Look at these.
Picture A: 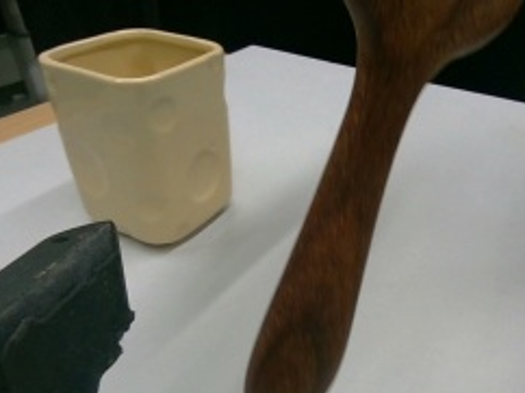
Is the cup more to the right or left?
left
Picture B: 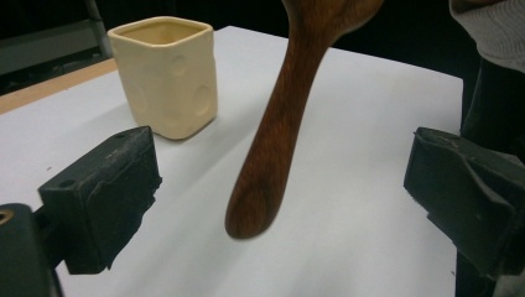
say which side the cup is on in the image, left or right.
left
